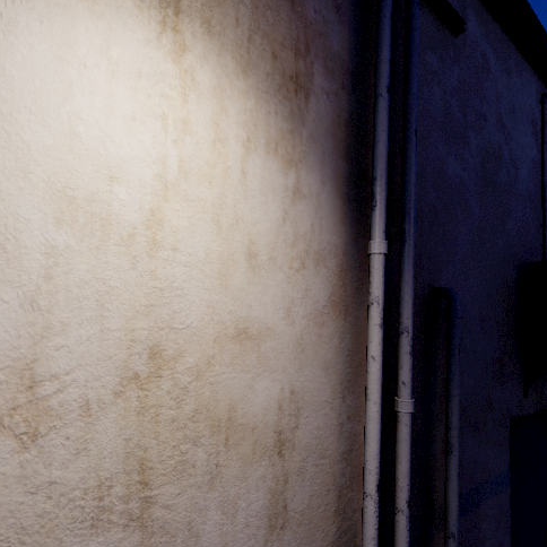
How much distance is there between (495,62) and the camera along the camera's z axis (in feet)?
8.39

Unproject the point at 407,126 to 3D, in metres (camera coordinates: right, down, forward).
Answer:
(0.56, -0.61, 1.61)

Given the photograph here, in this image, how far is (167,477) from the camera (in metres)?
0.91

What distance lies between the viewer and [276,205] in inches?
49.0

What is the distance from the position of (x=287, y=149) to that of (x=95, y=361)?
92 cm

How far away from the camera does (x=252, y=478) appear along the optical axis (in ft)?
3.51

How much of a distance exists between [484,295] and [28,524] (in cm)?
235

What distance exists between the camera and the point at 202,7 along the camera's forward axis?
1144 millimetres

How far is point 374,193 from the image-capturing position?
4.69ft

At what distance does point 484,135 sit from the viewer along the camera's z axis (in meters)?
2.36

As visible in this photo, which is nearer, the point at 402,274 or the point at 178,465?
the point at 178,465

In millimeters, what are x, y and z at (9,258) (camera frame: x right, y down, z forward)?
(-565, -30, 760)

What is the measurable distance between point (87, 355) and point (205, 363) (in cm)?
31

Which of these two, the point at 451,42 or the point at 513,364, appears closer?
the point at 451,42

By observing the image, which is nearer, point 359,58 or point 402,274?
point 402,274

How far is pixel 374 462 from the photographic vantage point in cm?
125

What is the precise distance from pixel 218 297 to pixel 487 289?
1.86 metres

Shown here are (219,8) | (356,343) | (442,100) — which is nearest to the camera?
(219,8)

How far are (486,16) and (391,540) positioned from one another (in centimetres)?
308

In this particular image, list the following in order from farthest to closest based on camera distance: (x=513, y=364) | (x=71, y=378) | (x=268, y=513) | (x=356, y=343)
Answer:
1. (x=513, y=364)
2. (x=356, y=343)
3. (x=268, y=513)
4. (x=71, y=378)

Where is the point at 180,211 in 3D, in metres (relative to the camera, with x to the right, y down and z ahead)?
(-0.26, -0.17, 1.02)

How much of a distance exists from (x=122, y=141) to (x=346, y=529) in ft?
4.94

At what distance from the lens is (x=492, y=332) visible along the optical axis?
223 centimetres
